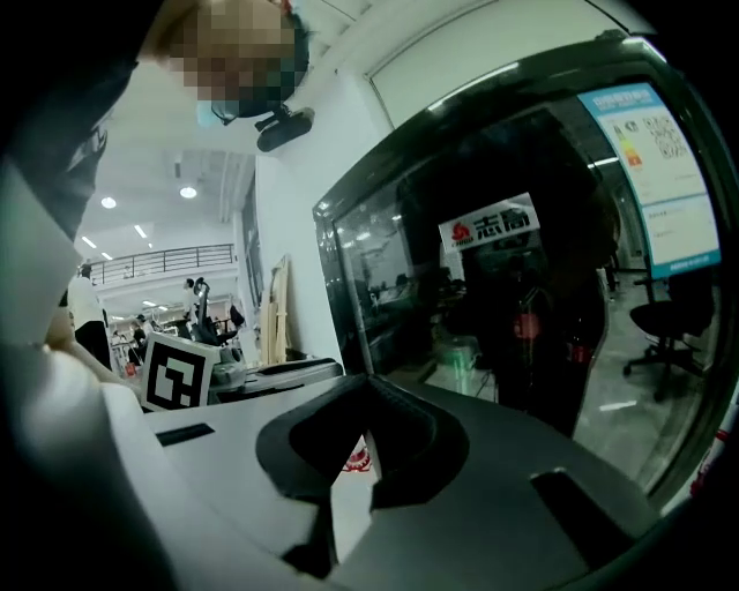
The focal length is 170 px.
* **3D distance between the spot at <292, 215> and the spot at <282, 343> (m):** 1.161
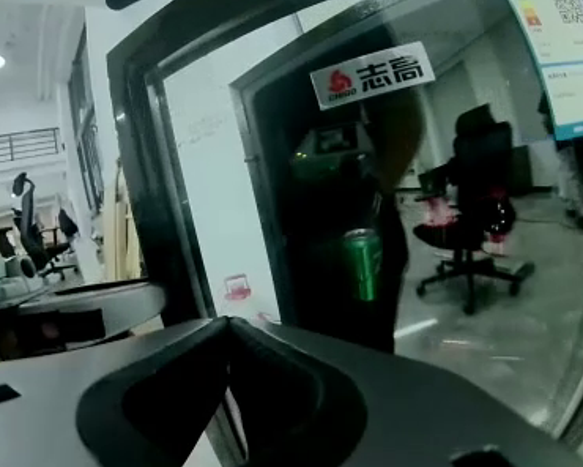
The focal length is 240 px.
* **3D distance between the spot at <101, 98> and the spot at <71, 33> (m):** 3.120
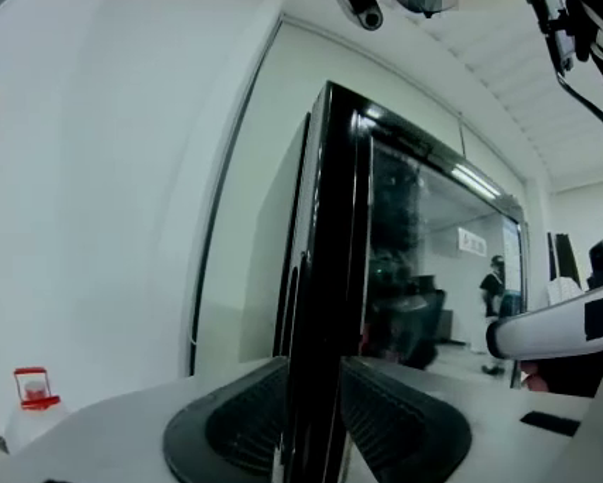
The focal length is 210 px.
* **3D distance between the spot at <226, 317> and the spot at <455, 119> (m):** 2.395
